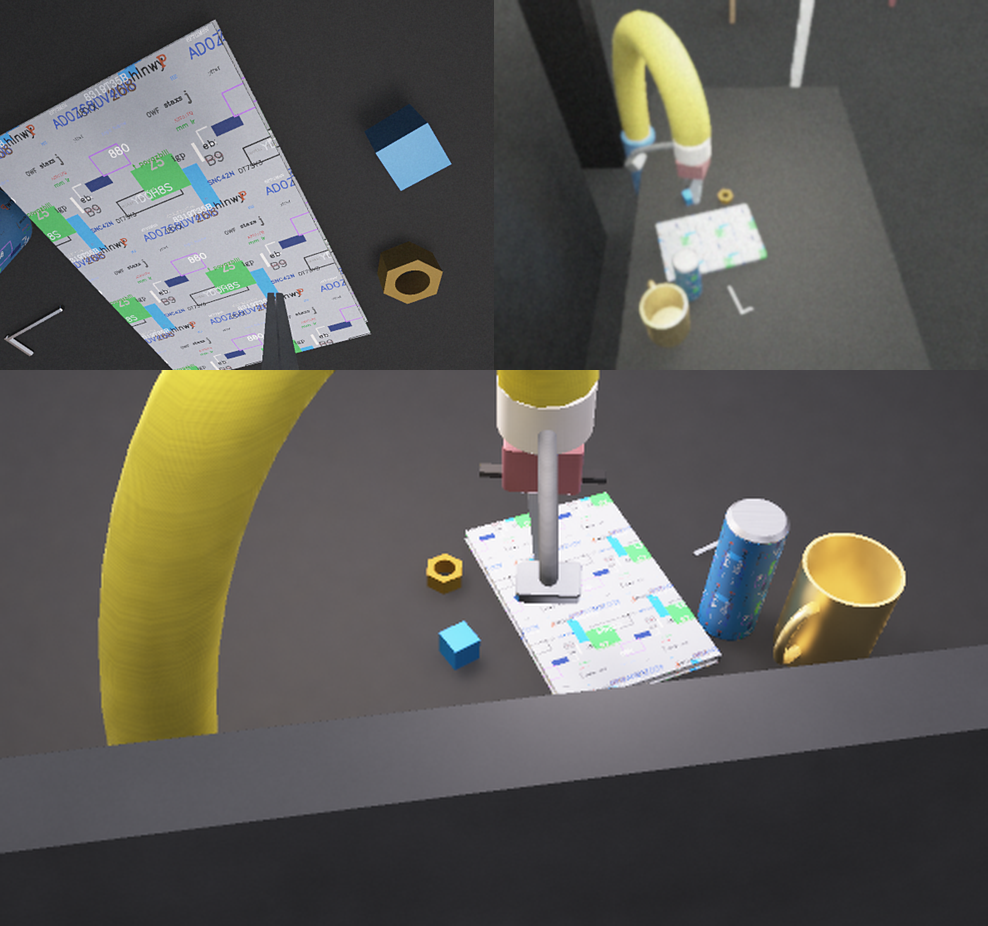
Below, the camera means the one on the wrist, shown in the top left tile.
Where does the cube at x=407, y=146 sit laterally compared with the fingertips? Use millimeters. 62 mm right.
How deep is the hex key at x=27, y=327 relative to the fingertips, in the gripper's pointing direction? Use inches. 3.3 in.
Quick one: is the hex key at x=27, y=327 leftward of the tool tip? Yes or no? Yes.
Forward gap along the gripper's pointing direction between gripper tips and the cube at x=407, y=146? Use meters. 0.052 m.
